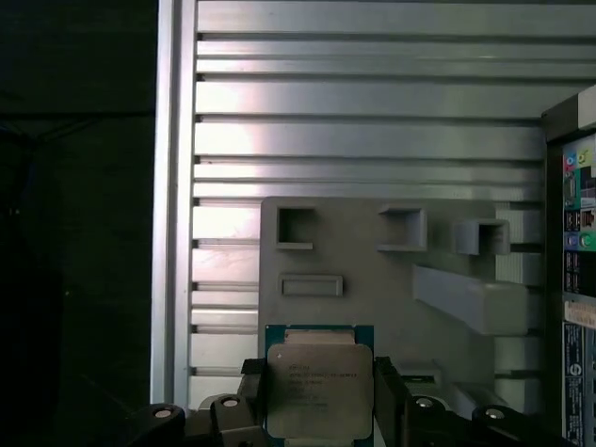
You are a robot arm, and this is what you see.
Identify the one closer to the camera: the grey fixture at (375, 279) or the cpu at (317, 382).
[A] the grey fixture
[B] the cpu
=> B
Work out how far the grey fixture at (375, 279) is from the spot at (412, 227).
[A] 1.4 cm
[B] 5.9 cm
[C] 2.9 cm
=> B
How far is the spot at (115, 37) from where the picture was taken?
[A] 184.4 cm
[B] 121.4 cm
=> B
